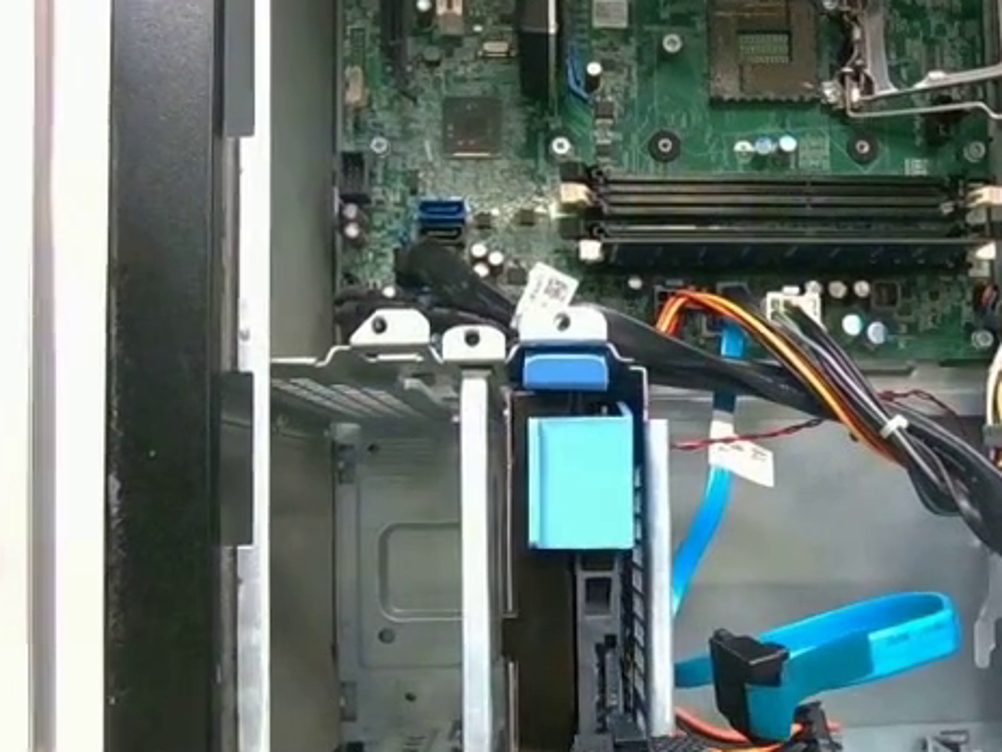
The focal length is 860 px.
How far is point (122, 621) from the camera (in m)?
0.148
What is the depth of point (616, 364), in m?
0.174
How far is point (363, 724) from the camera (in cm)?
31.6
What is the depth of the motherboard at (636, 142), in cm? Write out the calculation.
True size ≈ 24.1 cm
Edge pixels: (342, 142), (987, 142)
Size in pixels = 987 - 342 = 645 px
Distance = focal length * true size / size in pixels = 860 * 24.1 / 645 = 32.1 cm
